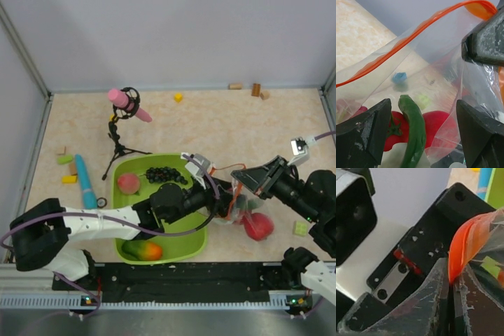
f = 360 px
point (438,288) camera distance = 0.108 m
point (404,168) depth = 0.870 m
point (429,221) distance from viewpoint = 0.223 m
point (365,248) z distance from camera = 0.223 m
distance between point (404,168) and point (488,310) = 0.811 m
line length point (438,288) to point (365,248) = 0.122 m
